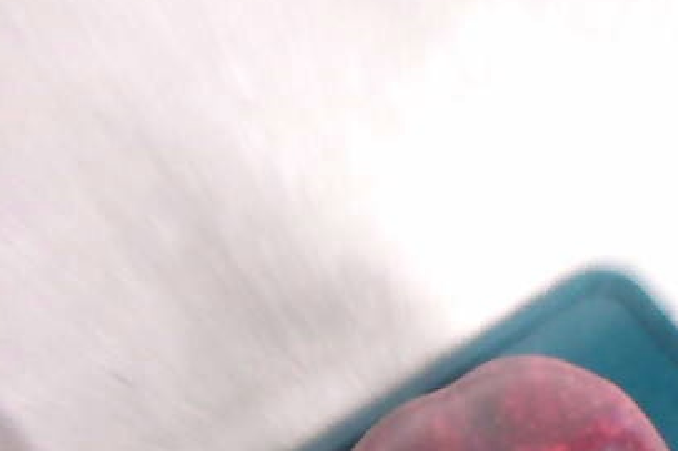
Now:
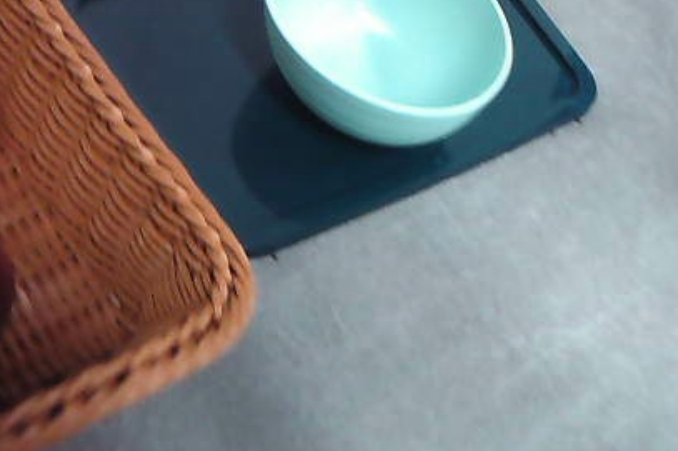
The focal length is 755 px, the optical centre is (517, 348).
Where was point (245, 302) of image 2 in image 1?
out of view
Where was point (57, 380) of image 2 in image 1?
out of view
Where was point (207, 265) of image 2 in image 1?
out of view
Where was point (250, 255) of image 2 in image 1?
out of view
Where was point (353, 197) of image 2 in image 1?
out of view
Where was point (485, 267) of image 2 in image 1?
out of view
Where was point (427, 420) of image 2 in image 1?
out of view
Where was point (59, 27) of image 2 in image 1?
out of view
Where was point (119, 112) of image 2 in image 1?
out of view
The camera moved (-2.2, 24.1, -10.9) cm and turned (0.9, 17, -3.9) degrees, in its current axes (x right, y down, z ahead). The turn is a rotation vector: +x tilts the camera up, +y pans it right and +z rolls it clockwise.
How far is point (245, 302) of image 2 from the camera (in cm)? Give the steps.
In image 1: out of view, so can't triangulate
Depth ≈ 26.9 cm
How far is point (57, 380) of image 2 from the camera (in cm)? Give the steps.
In image 1: out of view, so can't triangulate
Depth ≈ 28.2 cm
